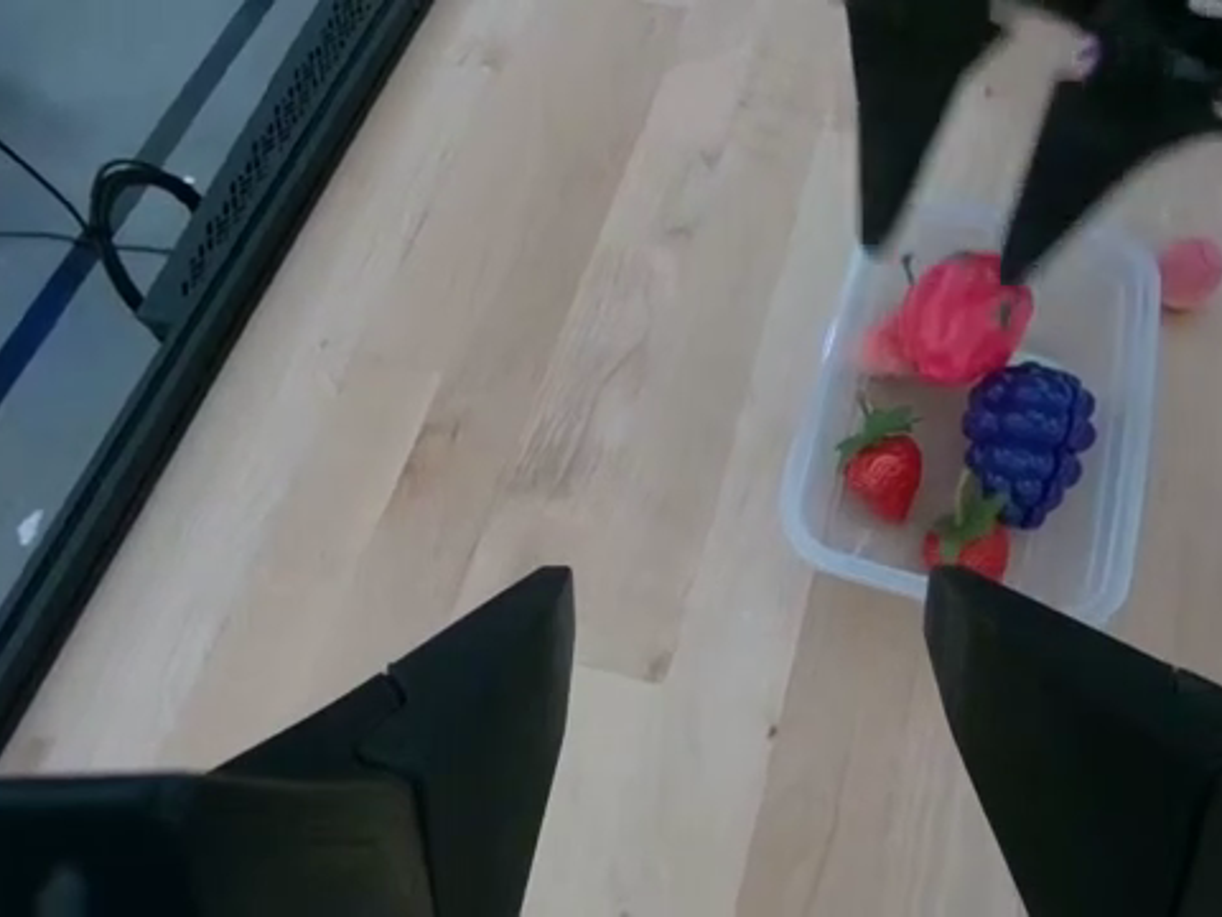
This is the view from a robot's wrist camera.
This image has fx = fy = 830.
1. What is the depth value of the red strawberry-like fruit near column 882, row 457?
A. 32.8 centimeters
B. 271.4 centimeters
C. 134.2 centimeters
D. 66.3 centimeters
A
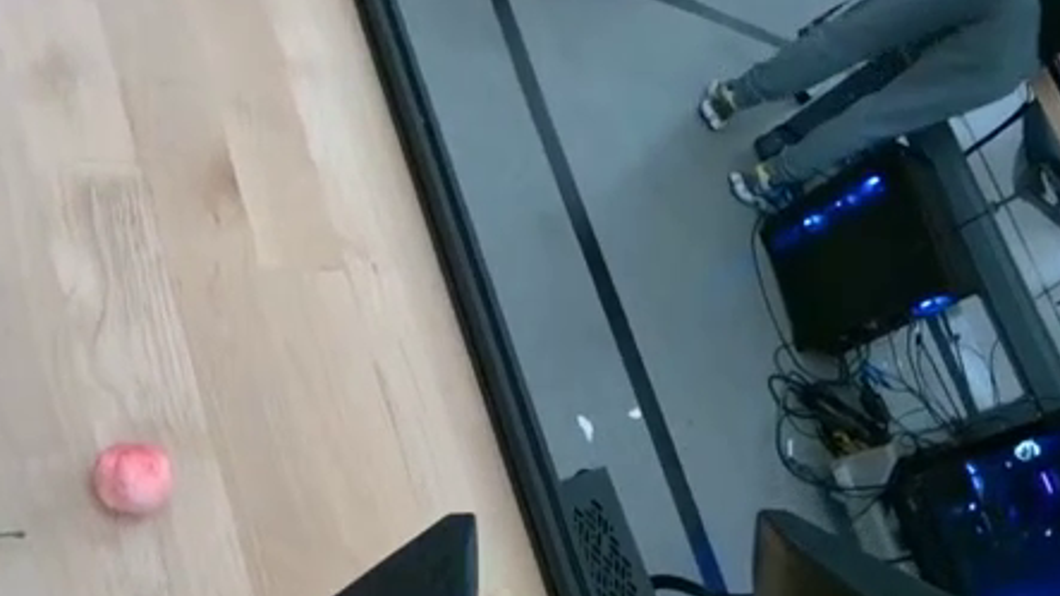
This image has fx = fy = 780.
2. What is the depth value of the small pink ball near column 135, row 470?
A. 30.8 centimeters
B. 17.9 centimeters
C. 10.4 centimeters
A
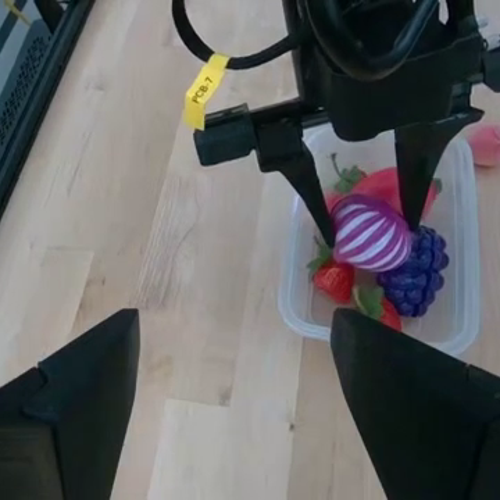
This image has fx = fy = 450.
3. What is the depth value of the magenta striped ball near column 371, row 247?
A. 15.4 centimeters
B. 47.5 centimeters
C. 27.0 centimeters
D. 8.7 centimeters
C
